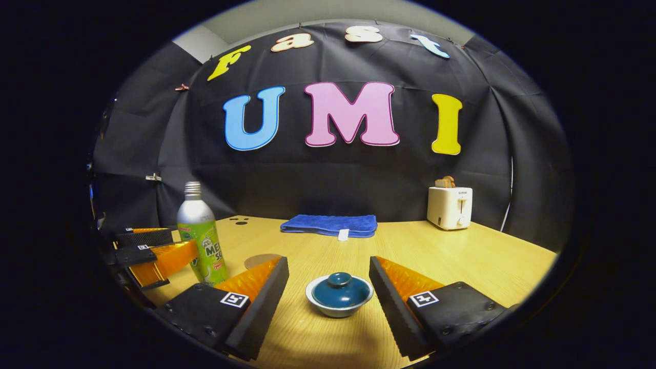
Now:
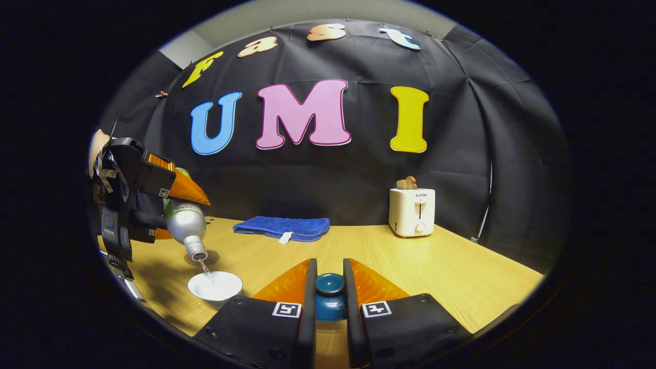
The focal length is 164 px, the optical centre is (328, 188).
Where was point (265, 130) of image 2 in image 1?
[315, 127]
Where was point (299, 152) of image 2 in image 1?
[349, 151]
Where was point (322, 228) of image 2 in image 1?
[374, 224]
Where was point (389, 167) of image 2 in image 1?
[429, 168]
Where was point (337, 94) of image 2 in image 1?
[386, 97]
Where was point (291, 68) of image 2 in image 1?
[335, 67]
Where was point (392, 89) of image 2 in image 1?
[433, 96]
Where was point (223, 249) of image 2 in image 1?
[283, 251]
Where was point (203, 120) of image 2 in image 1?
[240, 114]
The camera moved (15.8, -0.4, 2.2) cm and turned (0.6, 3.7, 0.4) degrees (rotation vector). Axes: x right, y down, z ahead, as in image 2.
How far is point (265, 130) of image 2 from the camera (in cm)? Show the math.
Same point in image 1: (315, 127)
Lens distortion: too large to triangulate
Depth ≈ 59.3 cm
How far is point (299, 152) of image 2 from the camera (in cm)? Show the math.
Same point in image 1: (349, 151)
Lens distortion: too large to triangulate
Depth ≈ 62.1 cm
